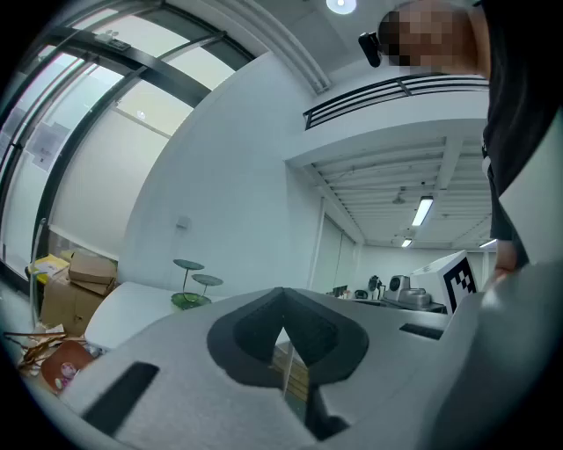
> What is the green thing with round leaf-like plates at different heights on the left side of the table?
It is a green tiered stand with leaf-shaped plates.
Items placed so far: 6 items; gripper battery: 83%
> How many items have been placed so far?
6 items
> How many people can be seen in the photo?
One person.
> How long would a straight line from the surface at (195, 233) to the spot @ (191, 301) be?
About 50.6 cm, straight-line.
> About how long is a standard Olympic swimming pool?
50 metres
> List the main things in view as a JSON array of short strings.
["person", "green leaf-shaped tiered stand", "cardboard boxes", "black railing", "ceiling lights", "windows", "white wall", "black and white square marker", "gripper"]
